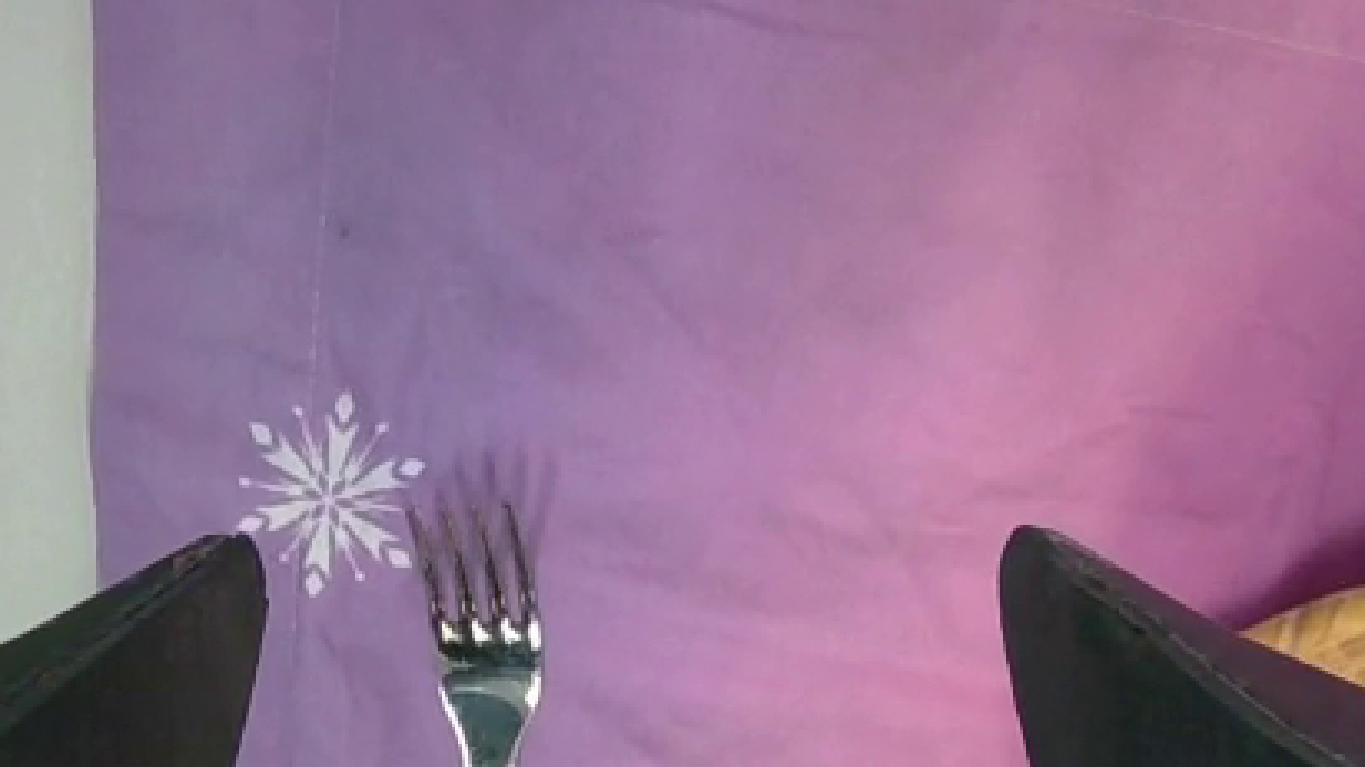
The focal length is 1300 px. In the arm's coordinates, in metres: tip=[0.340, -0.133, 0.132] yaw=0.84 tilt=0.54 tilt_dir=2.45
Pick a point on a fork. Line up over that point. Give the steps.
Fork: pixel (486, 622)
Where the gripper would land: (648, 312)
Error right in the picture: about -0.036 m
Error up in the picture: about -0.069 m
Picture right, in the arm's axes = (cos(yaw), sin(yaw)) = (cos(0.84), sin(0.84)) = (0.667, 0.745)
Picture up, in the arm's axes = (-sin(yaw), cos(yaw)) = (-0.745, 0.667)
Move = error right * picture right + error up * picture up = -0.036 * (0.667, 0.745) + (-0.069) * (-0.745, 0.667) = (0.027, -0.073) m
New position = tip + move = (0.340, -0.133) + (0.027, -0.073) = (0.367, -0.206) m
Distance to move = sqrt(0.027^2 + (-0.073)^2) = 0.078 m
Already lined up (within 0.02 m)? 0.078 >= 0.02, so no
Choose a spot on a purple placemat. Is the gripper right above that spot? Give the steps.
Purple placemat: pixel (848, 124)
Where the gripper would land: (648, 312)
Error right in the picture: about 0.037 m
Error up in the picture: about 0.037 m
Picture right, in the arm's axes = (cos(yaw), sin(yaw)) = (cos(0.84), sin(0.84)) = (0.667, 0.745)
Picture up, in the arm's axes = (-sin(yaw), cos(yaw)) = (-0.745, 0.667)
Move = error right * picture right + error up * picture up = 0.037 * (0.667, 0.745) + 0.037 * (-0.745, 0.667) = (-0.003, 0.052) m
New position = tip + move = (0.340, -0.133) + (-0.003, 0.052) = (0.337, -0.081) m
Distance to move = sqrt((-0.003)^2 + 0.052^2) = 0.052 m
Lined up (within 0.02 m)? 0.052 >= 0.02, so no
